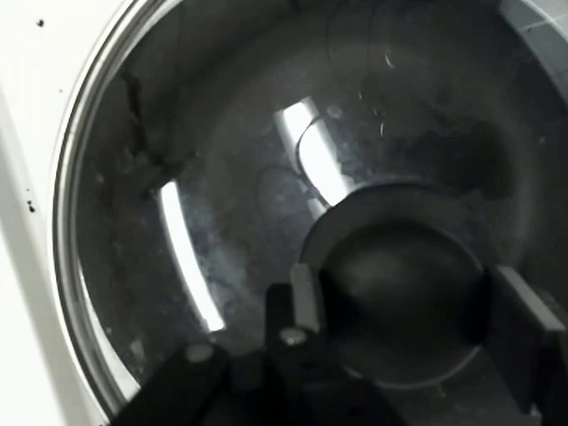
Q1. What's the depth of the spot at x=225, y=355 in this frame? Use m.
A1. Looks like 0.12 m.

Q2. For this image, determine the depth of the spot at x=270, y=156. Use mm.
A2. The spot at x=270, y=156 sits about 223 mm away.

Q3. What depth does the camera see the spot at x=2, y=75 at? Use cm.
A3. It's about 40 cm away.

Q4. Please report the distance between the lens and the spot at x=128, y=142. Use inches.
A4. The camera is 9 in from the spot at x=128, y=142.

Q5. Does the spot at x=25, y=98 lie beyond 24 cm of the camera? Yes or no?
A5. yes

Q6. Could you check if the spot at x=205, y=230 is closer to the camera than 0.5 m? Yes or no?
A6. yes

